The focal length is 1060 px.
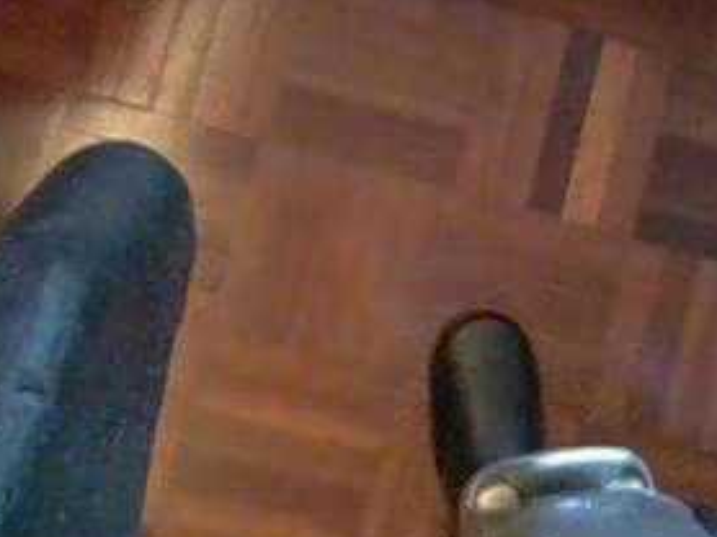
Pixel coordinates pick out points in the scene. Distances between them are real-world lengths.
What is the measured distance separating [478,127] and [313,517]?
0.898 feet

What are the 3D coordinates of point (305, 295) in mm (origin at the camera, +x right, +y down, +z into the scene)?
(-34, 16, 681)

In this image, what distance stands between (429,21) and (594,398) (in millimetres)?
275

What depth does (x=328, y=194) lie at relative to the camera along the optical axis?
2.233 feet

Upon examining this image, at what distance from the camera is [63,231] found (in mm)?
79

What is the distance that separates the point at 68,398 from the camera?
0.07m

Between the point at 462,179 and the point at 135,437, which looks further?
the point at 462,179

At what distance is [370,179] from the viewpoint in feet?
2.24

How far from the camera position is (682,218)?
2.328 ft

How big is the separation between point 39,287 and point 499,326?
62.3 centimetres

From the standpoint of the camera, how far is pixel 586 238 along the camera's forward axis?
0.70 meters

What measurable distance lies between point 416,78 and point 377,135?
4.6cm

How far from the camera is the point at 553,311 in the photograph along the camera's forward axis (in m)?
0.70

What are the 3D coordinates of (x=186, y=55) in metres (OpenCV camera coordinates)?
(-0.111, -0.138, 0.666)

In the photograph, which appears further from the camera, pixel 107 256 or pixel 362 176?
pixel 362 176

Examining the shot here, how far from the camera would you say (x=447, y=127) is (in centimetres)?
68.8

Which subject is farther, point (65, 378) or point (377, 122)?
point (377, 122)

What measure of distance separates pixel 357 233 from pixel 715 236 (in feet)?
0.82

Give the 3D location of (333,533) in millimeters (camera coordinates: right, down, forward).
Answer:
(-16, 167, 688)

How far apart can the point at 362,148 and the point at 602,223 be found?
6.73 inches

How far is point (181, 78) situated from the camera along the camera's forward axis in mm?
667
